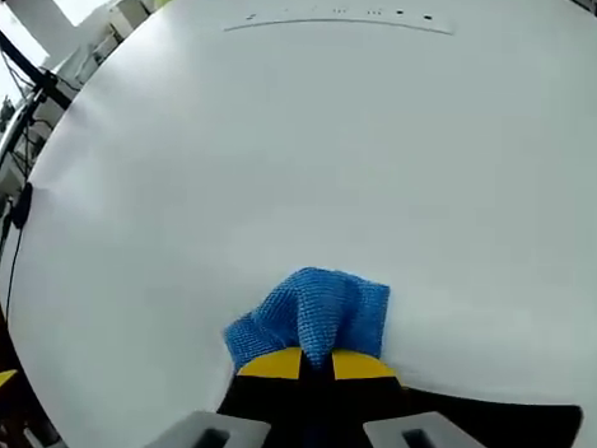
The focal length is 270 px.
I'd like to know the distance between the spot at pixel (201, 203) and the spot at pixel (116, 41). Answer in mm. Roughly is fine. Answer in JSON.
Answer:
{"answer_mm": 5092}
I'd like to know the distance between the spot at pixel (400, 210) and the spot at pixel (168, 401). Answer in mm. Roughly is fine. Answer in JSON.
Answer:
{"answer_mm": 199}
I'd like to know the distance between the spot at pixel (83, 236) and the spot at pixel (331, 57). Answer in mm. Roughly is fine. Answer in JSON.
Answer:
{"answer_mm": 311}
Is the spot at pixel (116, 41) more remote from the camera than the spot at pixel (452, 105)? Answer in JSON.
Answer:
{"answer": true}
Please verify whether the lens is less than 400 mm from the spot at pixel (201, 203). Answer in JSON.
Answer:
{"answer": true}
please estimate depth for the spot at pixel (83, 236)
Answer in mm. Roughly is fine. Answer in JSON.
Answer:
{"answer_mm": 217}
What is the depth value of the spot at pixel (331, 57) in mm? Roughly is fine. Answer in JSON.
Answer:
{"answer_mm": 219}
